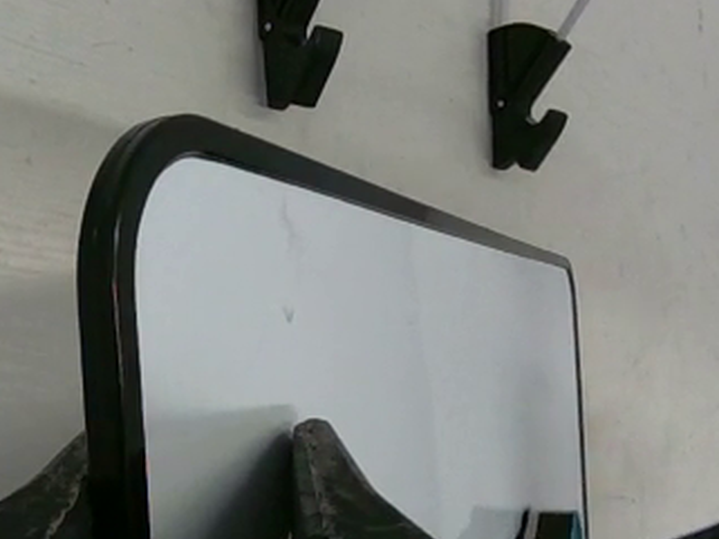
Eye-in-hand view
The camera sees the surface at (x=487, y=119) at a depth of 46.0 cm.
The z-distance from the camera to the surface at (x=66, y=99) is 30.4 cm.
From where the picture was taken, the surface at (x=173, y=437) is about 11.5 cm away.
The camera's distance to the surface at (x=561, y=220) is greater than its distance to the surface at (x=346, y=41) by 9.8 cm.
